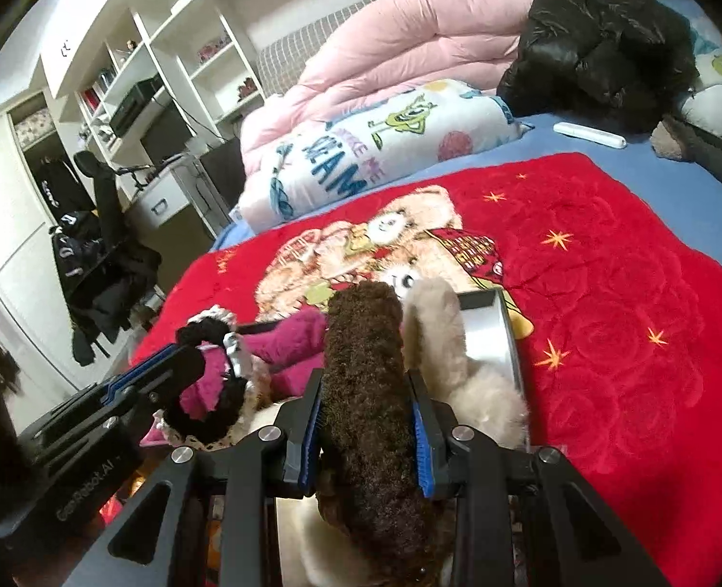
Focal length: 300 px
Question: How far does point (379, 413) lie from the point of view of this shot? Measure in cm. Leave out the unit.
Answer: 8.8

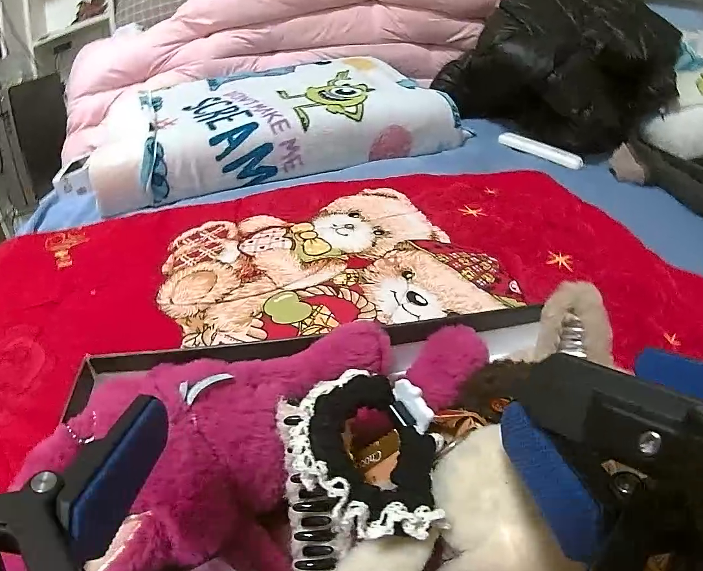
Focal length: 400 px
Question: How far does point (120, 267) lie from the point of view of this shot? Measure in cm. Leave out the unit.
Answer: 34.4

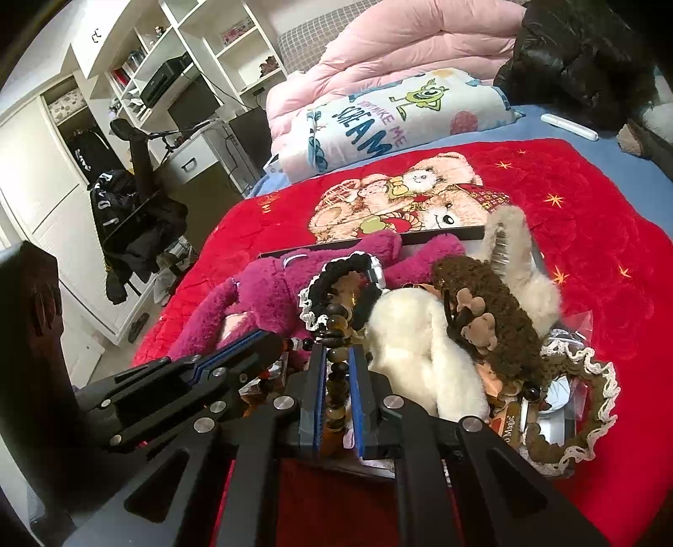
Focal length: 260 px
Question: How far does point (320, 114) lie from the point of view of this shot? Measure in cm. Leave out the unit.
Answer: 64.3

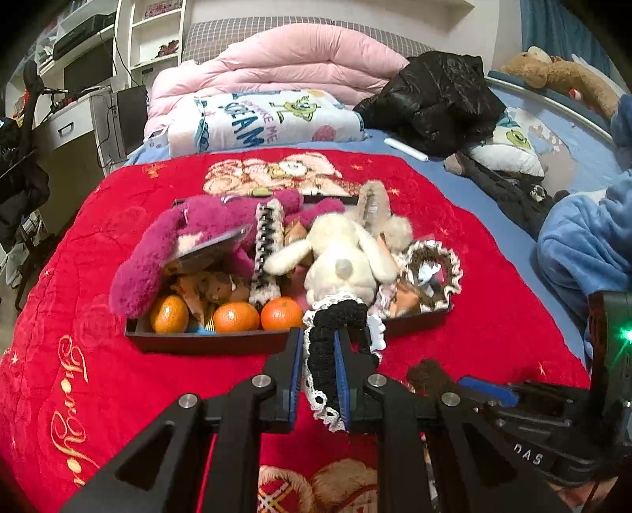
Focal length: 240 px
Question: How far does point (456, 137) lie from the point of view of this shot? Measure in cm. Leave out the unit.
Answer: 68.4

